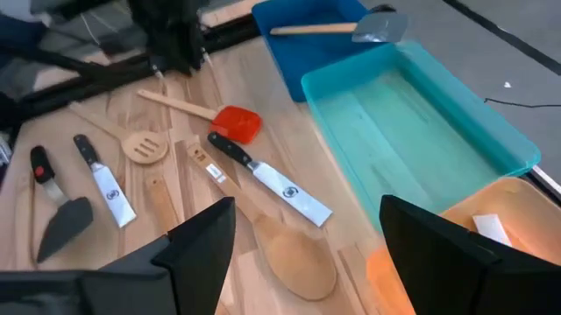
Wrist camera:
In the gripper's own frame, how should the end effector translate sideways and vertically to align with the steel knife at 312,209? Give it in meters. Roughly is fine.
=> right by 0.02 meters; down by 0.14 meters
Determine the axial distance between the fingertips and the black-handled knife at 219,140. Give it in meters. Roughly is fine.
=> approx. 0.34 meters
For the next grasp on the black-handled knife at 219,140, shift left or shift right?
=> left
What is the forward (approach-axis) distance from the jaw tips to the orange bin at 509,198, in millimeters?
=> approx. 171 millimeters
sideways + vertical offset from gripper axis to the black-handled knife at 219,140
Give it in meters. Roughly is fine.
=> left by 0.12 meters; down by 0.08 meters
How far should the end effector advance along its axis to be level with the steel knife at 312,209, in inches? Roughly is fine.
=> approx. 9 inches
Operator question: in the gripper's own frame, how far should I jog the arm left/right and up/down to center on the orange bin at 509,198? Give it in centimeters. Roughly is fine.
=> right by 23 centimeters; down by 9 centimeters
